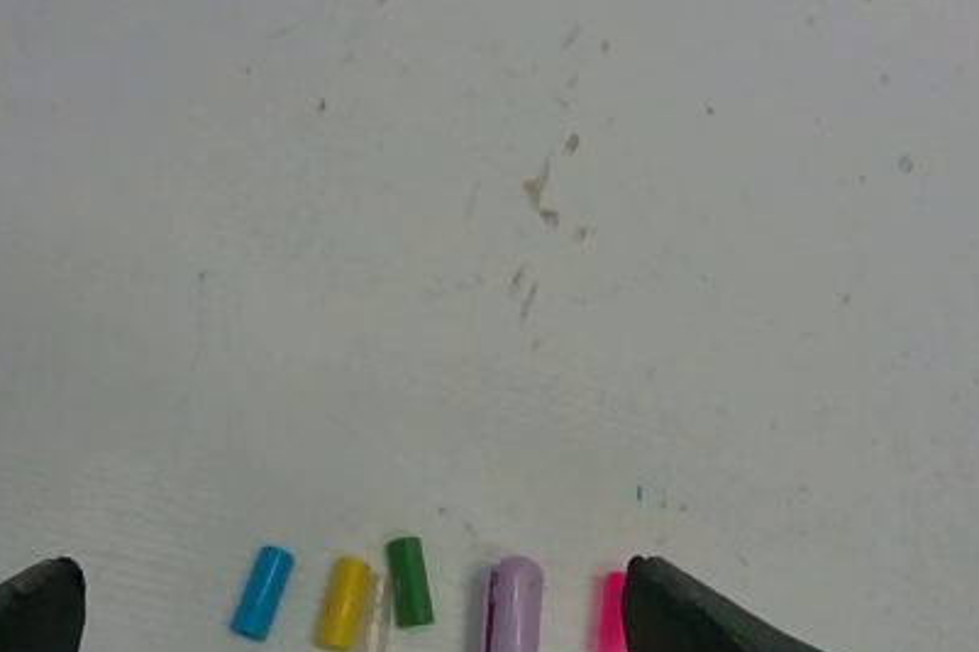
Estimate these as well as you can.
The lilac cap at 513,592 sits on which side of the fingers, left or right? right
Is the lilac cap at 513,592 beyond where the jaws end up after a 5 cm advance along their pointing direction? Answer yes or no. yes
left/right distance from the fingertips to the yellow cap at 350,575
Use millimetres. left: 14
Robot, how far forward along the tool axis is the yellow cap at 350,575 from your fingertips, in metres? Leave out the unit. 0.097
